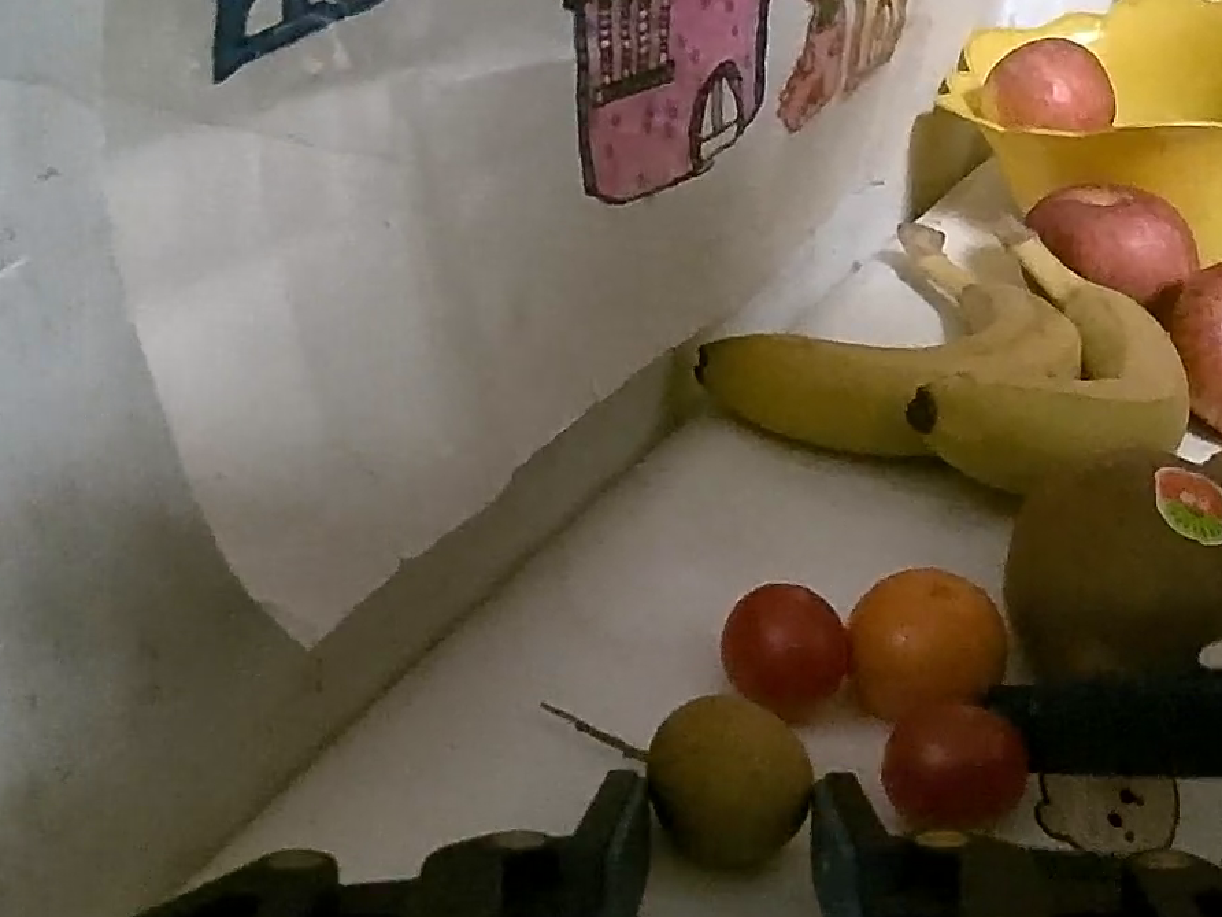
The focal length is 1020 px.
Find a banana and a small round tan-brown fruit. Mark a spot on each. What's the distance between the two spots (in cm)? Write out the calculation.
Banana: at (806, 388), depth ≈ 25.6 cm
Small round tan-brown fruit: at (730, 765), depth ≈ 16.0 cm
Gap across the image ≈ 7.8 cm
Depth gap = 25.6 - 16.0 = 9.6 cm
Total distance = √(gap across the image² + depth gap²) = √(7.8² + 9.6²) = 12.4 cm
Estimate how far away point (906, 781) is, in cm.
16.8
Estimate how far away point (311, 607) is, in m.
0.126
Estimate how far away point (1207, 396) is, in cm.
30.7
